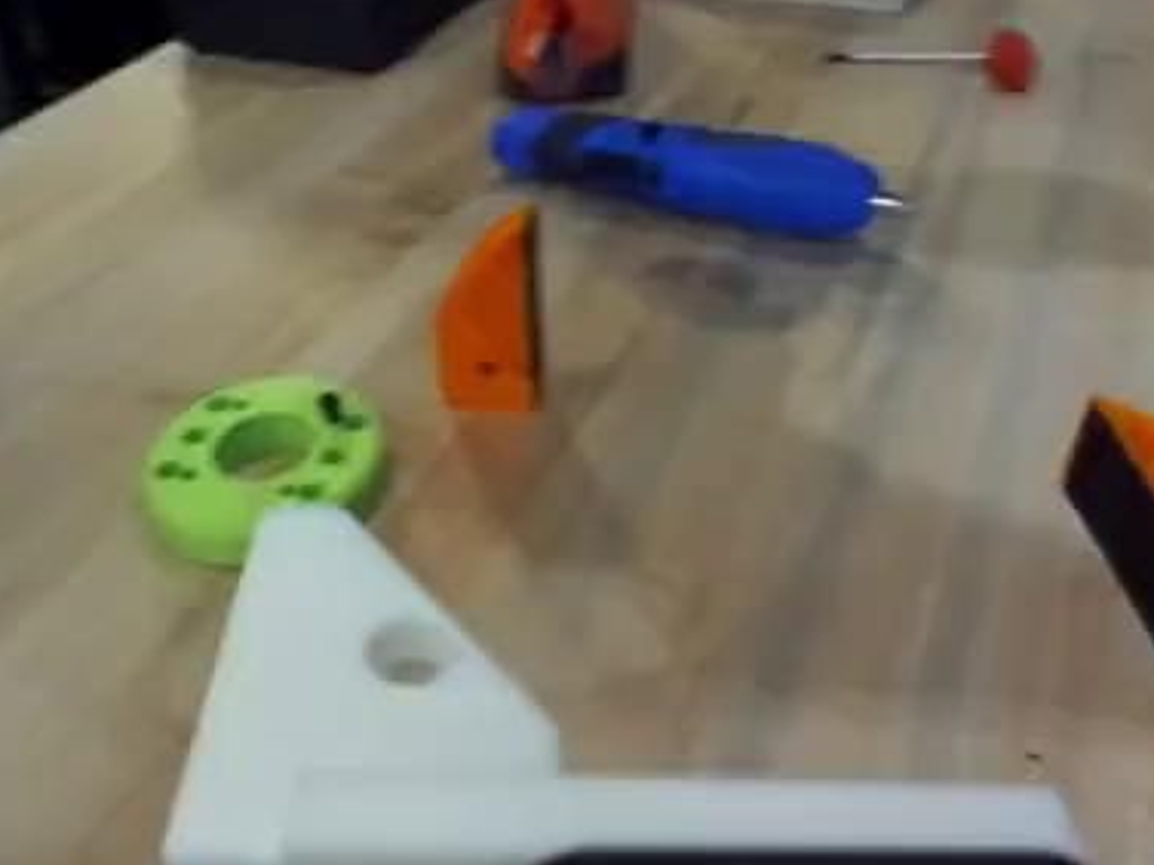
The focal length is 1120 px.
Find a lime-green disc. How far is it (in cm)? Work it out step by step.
Position in the image: (268, 446)
Edge pixels: (150, 511), (376, 415)
Apparent span = sqrt((376 - 150)**2 + (511 - 415)**2) = 246 px
Actual span ~ 8.7 cm
Distance = focal length * actual span / apparent span = 1120 * 8.7 / 246 = 39.6 cm
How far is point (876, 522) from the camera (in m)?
0.40
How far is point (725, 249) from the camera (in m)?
0.55
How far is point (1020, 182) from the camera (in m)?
0.59
